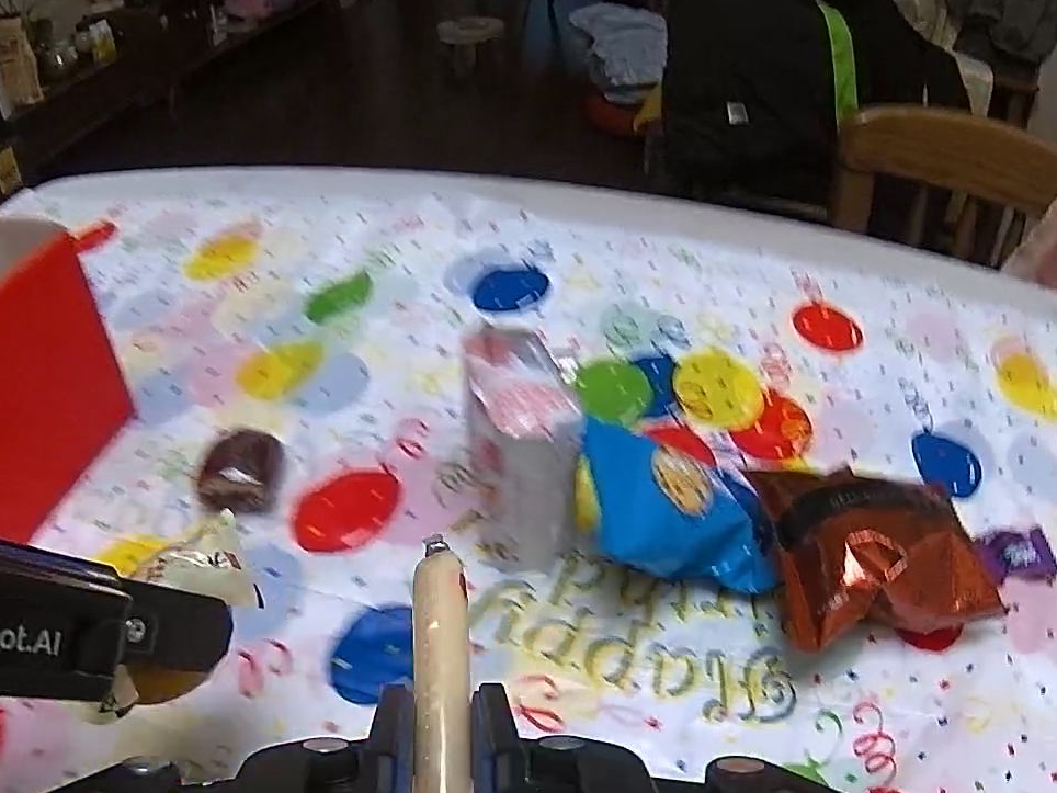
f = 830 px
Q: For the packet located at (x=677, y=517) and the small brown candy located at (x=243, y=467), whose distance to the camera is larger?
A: The small brown candy
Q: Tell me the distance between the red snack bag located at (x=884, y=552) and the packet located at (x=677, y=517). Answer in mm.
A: 74mm
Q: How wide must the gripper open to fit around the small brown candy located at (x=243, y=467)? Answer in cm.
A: 3.3cm
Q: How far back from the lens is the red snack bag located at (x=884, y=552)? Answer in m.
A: 0.250m
